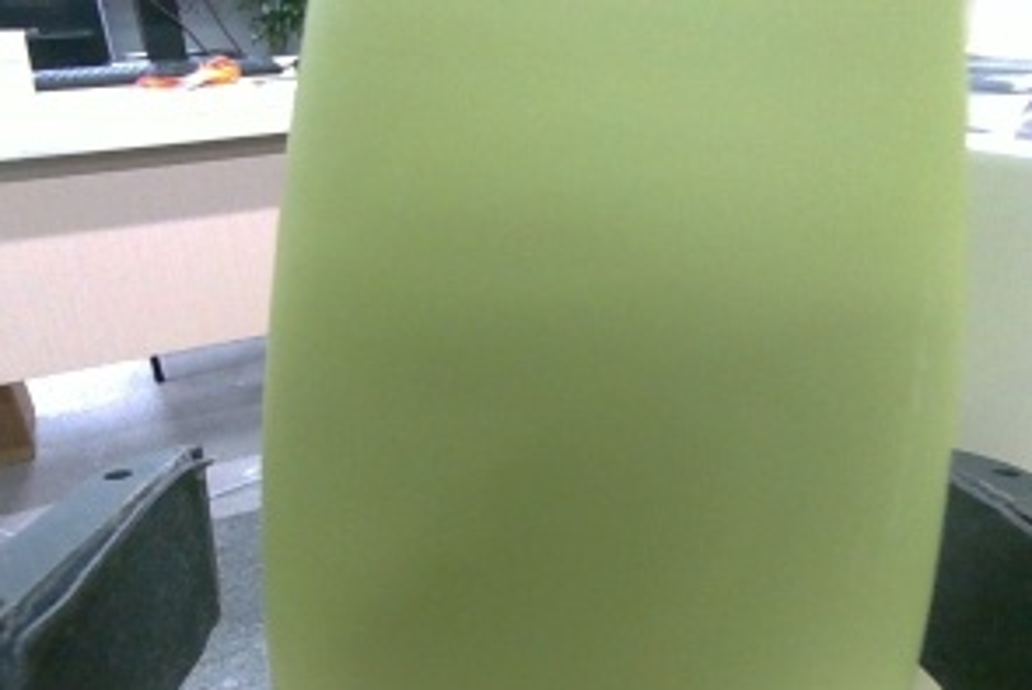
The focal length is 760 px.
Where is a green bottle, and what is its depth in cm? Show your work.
Pixel: (613, 422)
Endpoints: (267, 420), (953, 420)
Apparent size = 953 - 267 = 686 px
Physical size: about 5.7 cm
Depth = focal length * physical size / apparent size = 760 * 5.7 / 686 = 6.3 cm
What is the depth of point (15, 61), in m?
1.135
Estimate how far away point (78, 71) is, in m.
1.344
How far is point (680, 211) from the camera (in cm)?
5.5
